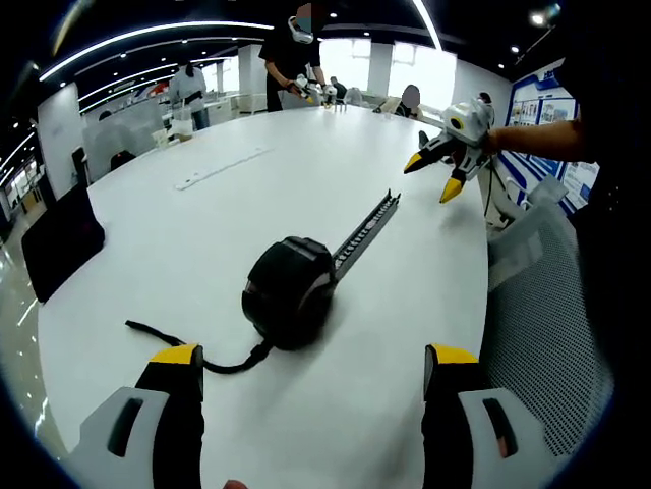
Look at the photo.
The picture puts point column 369, row 210 at a depth of 35.8 cm.
The picture puts point column 392, row 306 at a depth of 22.6 cm.
The picture puts point column 247, row 265 at a depth of 25.5 cm.
The picture puts point column 394, row 108 at a depth of 176.6 cm.
The picture puts point column 151, row 252 at a depth of 25.6 cm.
The picture puts point column 360, row 336 at a depth of 19.9 cm.
The distance from the camera to point column 282, row 163 is 49.1 cm.
